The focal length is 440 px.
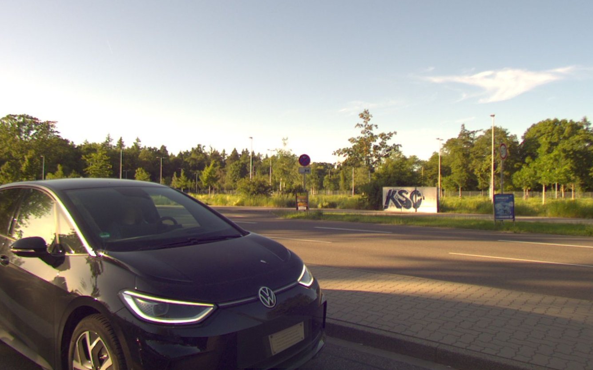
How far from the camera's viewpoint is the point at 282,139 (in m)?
55.6

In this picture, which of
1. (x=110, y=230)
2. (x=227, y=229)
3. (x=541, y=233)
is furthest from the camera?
(x=541, y=233)

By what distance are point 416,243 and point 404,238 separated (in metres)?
1.38

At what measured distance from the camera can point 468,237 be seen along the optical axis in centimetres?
1326

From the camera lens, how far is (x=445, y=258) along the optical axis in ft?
29.6

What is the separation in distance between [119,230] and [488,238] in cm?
1123

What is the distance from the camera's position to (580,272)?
767 centimetres

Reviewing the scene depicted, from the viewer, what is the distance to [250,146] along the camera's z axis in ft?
193

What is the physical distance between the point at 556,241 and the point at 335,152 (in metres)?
17.8

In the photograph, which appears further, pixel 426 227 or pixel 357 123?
pixel 357 123

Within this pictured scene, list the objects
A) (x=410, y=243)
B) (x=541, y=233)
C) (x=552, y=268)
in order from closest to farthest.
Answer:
(x=552, y=268) < (x=410, y=243) < (x=541, y=233)

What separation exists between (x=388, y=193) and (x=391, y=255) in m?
17.5

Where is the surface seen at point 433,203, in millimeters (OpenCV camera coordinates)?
(7508, 969, 25107)

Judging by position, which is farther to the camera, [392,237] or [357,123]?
[357,123]

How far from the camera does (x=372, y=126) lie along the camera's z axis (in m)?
29.5

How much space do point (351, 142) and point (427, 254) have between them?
20408 millimetres

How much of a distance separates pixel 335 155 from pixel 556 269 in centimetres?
2200

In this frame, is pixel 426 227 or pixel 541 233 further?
pixel 426 227

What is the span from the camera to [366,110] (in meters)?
29.2

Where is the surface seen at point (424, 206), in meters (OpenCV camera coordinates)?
(7.08, 1.14, 25.43)

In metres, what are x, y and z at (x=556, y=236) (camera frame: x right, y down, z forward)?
(7.97, 1.53, 14.36)

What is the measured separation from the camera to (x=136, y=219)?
4.63 metres

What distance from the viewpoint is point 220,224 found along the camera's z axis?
405cm
